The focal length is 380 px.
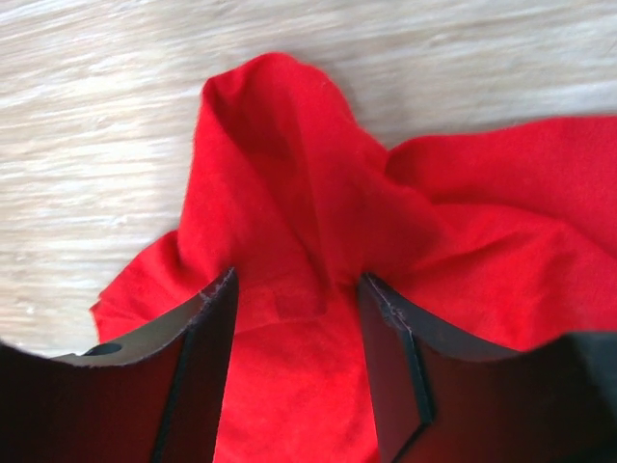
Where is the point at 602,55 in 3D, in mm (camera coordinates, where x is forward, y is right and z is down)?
(114, 89, -54)

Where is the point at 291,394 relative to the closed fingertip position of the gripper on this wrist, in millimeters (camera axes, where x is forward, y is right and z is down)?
(30, -5, 58)

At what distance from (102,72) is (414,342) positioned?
0.555ft

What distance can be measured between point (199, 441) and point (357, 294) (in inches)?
3.20

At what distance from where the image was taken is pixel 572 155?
11.9 centimetres

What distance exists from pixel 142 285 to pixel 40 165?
83 millimetres

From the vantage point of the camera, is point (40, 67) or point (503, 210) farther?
point (40, 67)

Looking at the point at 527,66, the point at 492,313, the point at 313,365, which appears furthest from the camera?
the point at 313,365

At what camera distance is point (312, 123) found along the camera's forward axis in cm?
13.5

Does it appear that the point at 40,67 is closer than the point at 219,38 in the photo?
No

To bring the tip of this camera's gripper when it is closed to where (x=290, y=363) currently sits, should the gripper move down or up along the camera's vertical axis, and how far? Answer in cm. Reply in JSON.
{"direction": "down", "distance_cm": 4.1}

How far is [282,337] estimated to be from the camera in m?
0.168

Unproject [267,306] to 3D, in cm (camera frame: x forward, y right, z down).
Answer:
(16.2, -1.8, 3.1)

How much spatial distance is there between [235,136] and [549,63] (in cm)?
10.9

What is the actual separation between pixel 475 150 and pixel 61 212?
0.646 ft

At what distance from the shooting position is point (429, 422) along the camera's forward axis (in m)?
0.069

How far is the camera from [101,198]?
0.603 ft

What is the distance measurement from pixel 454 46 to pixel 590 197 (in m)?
0.066

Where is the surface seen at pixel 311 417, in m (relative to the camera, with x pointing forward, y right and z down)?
(0.180, 0.001, 0.088)

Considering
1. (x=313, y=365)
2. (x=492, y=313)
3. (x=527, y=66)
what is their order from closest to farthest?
(x=527, y=66) → (x=492, y=313) → (x=313, y=365)

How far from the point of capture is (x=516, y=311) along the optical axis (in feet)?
0.453

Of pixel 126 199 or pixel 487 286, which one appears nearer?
pixel 487 286

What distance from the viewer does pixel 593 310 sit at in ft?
0.423

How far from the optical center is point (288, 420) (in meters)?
0.184

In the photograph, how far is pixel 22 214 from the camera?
202 millimetres

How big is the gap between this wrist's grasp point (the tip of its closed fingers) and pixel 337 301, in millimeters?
19

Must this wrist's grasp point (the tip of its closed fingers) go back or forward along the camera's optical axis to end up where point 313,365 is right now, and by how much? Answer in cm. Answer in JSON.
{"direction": "forward", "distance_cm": 2.1}
